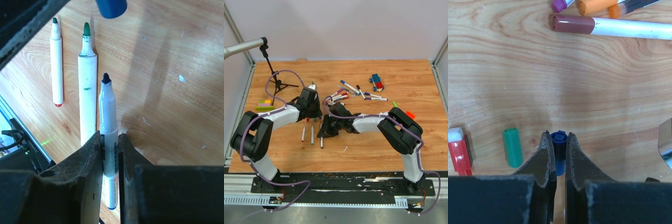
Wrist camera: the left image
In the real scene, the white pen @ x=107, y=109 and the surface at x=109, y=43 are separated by 4.4 centimetres, point to point.
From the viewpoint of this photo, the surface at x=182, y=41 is 8.7 centimetres away.
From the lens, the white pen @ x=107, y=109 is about 10.8 centimetres away.
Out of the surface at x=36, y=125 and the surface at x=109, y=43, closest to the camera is the surface at x=109, y=43.
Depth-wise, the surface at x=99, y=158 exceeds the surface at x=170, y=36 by 2.0 centimetres.
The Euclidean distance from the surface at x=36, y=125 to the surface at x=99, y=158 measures 24.0 centimetres.
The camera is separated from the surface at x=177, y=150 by 11.6 centimetres.
